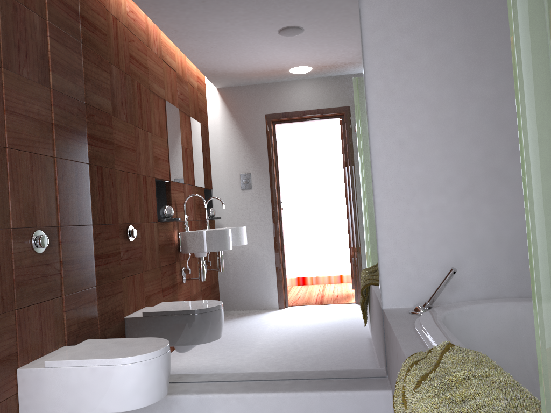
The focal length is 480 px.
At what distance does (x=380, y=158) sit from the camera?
2311 mm

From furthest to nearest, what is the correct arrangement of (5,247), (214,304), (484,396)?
1. (214,304)
2. (5,247)
3. (484,396)

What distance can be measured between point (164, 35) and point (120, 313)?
144cm

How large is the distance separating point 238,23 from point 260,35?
13 cm

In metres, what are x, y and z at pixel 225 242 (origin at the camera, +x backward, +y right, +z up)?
(-2.38, -0.25, -0.18)

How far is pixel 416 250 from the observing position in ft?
7.48

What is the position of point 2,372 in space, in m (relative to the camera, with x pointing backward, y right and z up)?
(-1.77, -1.01, -0.62)

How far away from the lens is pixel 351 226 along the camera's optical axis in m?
2.30

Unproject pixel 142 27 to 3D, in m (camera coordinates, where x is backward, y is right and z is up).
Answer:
(-2.46, -0.68, 0.92)

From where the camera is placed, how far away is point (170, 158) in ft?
7.95

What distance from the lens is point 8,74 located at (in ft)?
6.29

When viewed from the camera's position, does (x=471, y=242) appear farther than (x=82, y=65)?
No

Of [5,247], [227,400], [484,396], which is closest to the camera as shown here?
[484,396]

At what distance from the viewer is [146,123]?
2.44m

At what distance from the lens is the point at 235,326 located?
7.77 feet

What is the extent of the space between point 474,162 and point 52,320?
205 centimetres

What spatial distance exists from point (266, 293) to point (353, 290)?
42cm

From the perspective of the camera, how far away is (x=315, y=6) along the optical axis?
234cm

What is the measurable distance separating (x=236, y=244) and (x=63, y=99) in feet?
3.56

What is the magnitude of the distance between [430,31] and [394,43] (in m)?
0.18

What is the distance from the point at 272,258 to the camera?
2347 mm

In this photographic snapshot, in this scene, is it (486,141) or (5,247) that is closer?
(5,247)

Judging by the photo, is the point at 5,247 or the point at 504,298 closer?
the point at 5,247
